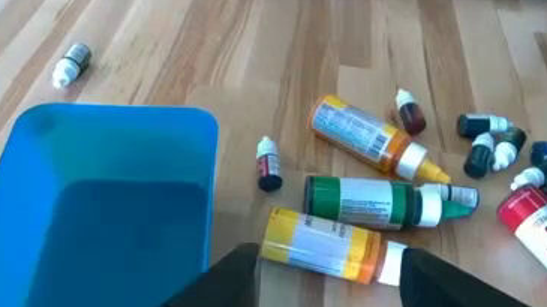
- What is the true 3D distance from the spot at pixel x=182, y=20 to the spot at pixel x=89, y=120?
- 22 cm
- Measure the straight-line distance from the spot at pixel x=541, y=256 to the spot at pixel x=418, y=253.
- 28 cm
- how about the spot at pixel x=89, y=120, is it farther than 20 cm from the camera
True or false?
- True
